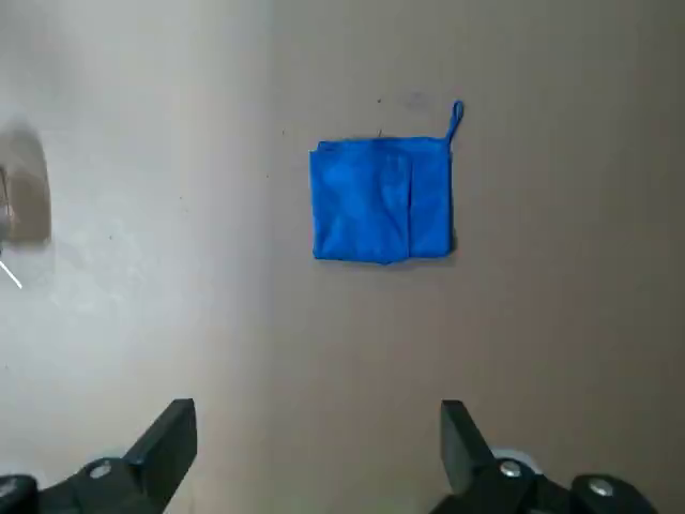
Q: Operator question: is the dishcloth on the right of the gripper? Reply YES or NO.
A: YES.
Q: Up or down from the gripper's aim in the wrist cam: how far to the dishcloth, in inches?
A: Up 3 in.
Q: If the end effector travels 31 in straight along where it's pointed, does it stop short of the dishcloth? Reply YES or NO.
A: NO.
